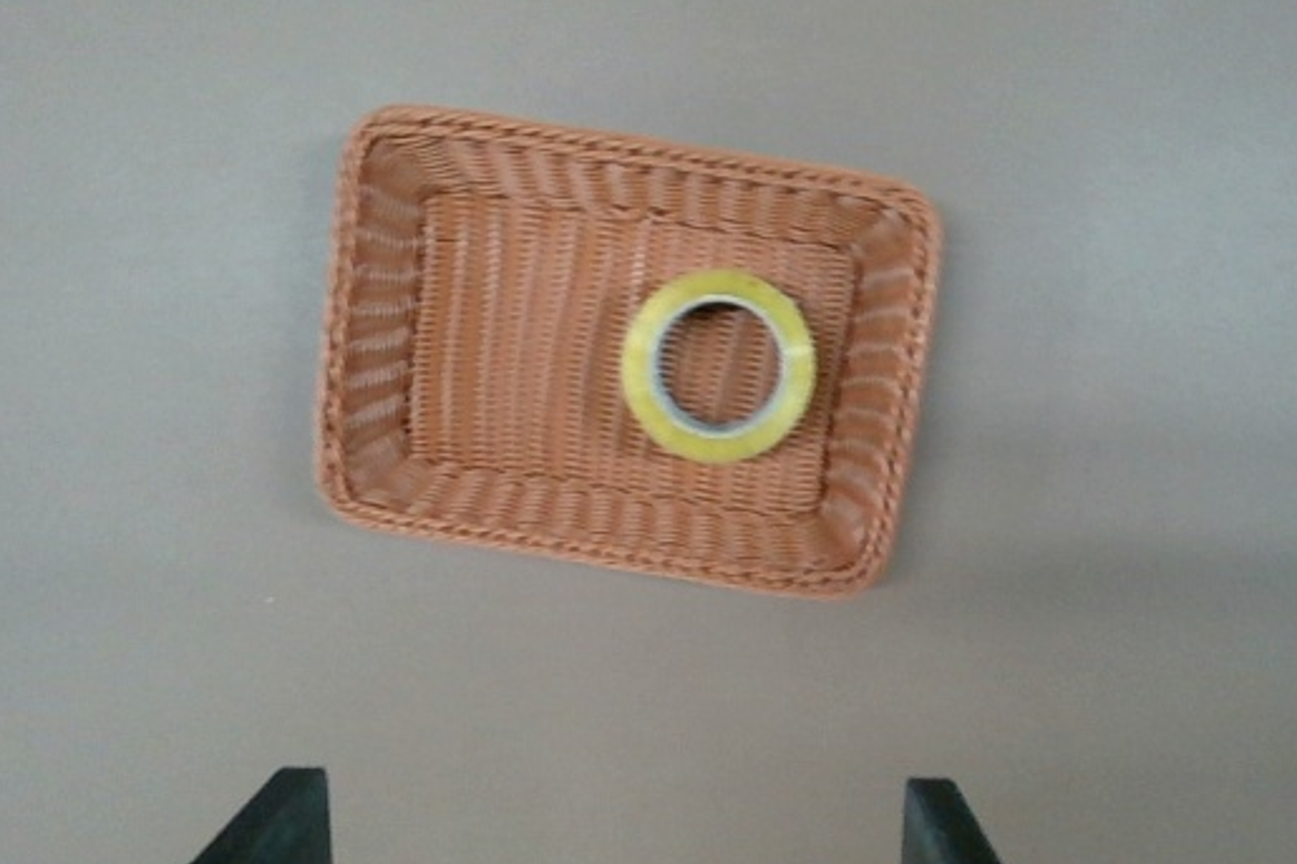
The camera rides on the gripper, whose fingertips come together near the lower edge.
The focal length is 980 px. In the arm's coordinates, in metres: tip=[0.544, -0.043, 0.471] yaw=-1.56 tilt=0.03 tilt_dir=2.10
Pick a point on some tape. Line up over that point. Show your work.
Tape: at (721, 437)
Where the gripper would land: (684, 483)
Error right in the image ≈ 0.023 m
Error up in the image ≈ 0.033 m
Image right, in the arm's axes = (cos(yaw), sin(yaw)) = (cos(-1.56), sin(-1.56)) = (0.011, -1.000)
Image up, in the arm's axes = (-sin(yaw), cos(yaw)) = (1.000, 0.011)
Move = error right · image right + error up · image up = 0.023 · (0.011, -1.000) + 0.033 · (1.000, 0.011) = (0.033, -0.023) m
Target = tip + move = (0.544, -0.043) + (0.033, -0.023) = (0.577, -0.066) m
Length of the move = √(0.033² + (-0.023)²) = 0.040 m
Lined up before the move (within 0.02 m)? 0.040 ≥ 0.02, so no
